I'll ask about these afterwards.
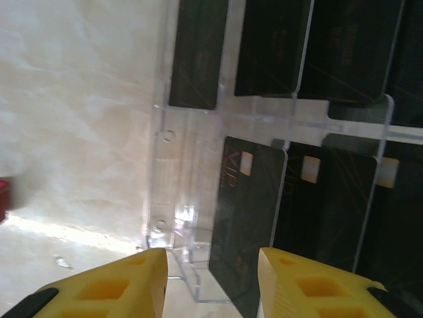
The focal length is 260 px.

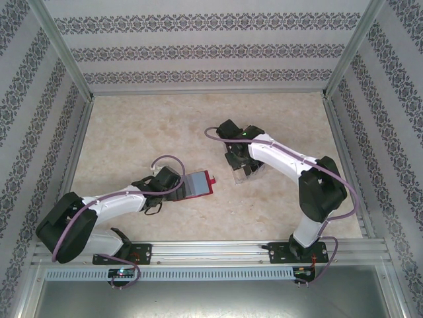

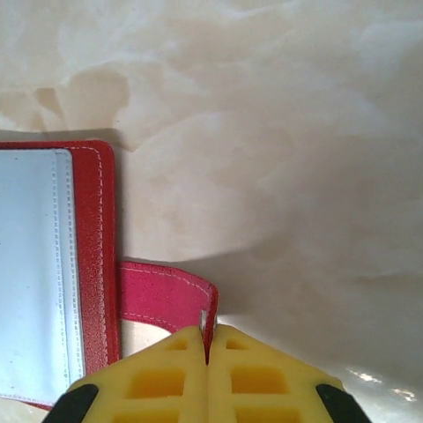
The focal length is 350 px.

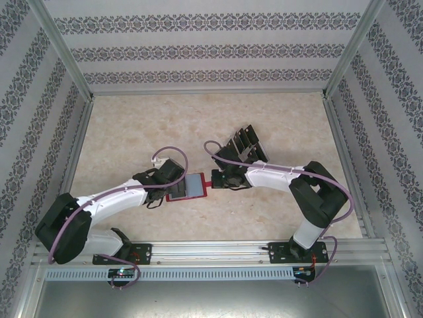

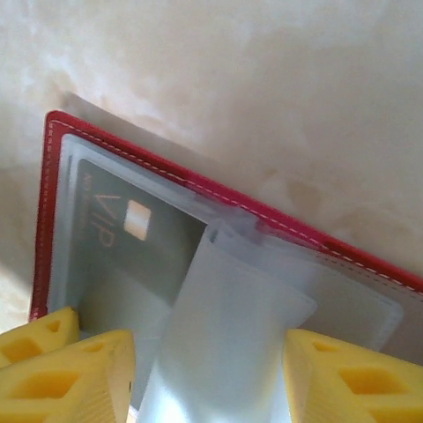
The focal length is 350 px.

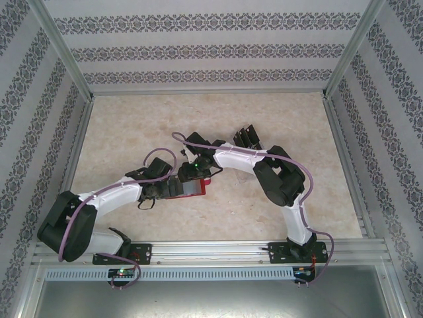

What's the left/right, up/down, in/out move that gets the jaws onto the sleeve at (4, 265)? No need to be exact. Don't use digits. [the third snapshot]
Left by seventy-six millimetres, up by zero millimetres, forward by thirty-nine millimetres

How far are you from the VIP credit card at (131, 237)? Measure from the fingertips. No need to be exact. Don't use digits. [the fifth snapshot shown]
Forty-three millimetres

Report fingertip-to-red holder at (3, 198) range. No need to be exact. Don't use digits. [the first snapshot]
One hundred thirty-six millimetres

